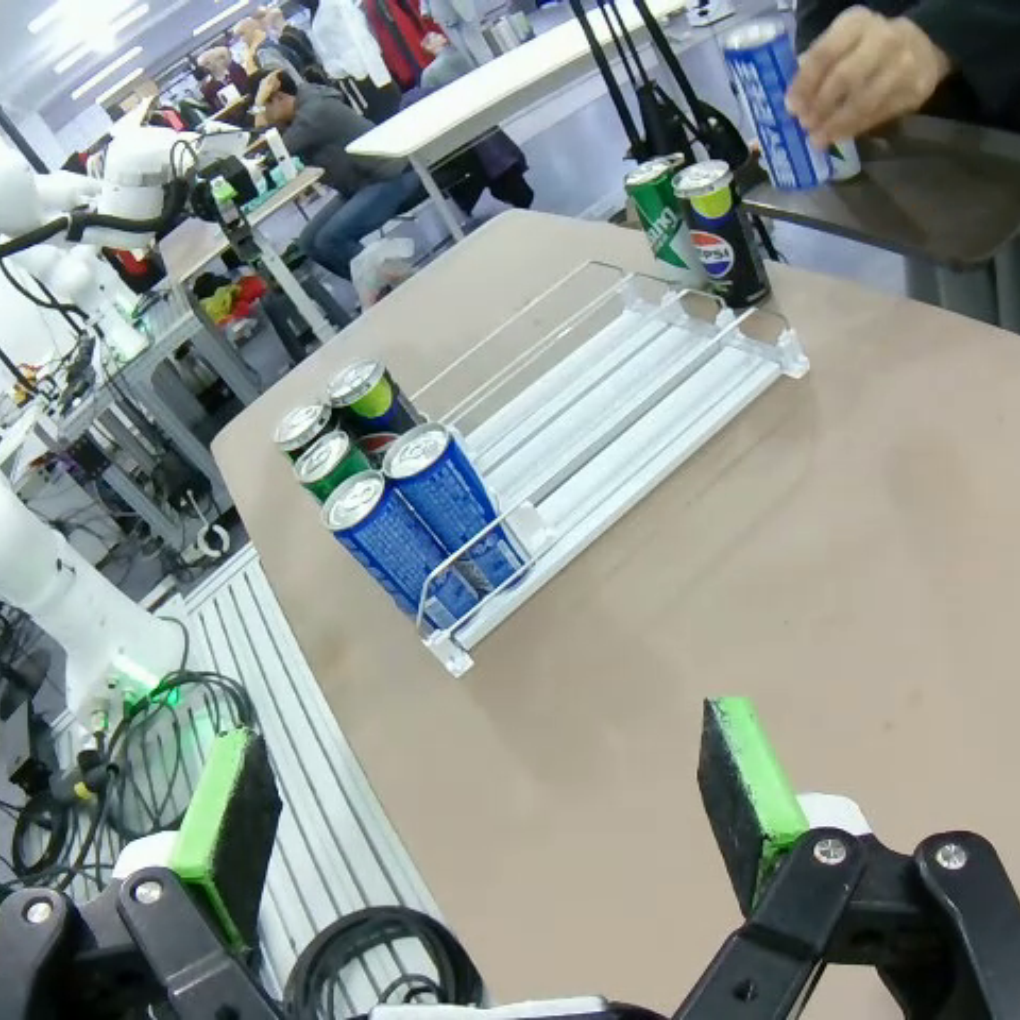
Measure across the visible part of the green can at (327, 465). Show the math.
Real size ~ 4.7 cm
Edges: (303, 482), (355, 446)
Apparent size = sqrt((355 - 303)**2 + (482 - 446)**2) = 63 px
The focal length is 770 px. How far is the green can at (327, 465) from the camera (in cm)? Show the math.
Distance = focal length * real size / apparent size = 770 * 4.7 / 63 = 57.4 cm
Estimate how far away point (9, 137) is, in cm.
298.7
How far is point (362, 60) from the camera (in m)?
3.503
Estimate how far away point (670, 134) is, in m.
1.751
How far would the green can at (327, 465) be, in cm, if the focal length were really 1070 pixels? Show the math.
Distance = focal length * real size / apparent size = 1070 * 4.7 / 63 = 79.8 cm
